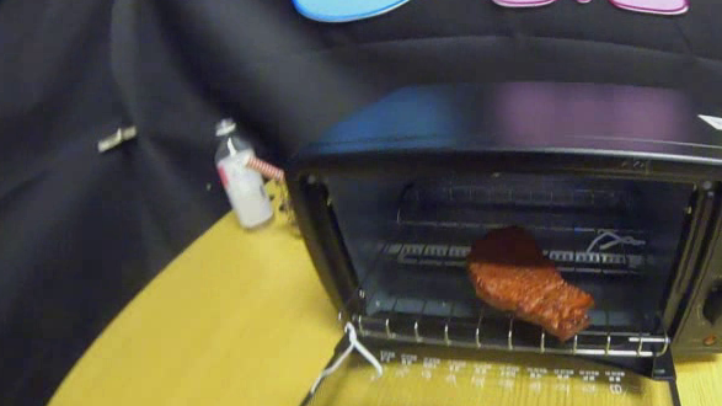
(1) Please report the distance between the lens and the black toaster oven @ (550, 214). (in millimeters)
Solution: I'd say 350 millimeters.
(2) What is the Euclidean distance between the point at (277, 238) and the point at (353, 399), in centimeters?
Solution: Around 33.1 centimeters.
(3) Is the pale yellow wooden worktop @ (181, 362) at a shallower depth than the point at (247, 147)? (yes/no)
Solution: yes
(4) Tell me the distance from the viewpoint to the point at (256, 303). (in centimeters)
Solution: Looks like 43.0 centimeters.
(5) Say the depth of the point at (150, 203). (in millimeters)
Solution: 884 millimeters.
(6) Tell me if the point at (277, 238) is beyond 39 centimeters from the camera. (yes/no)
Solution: yes
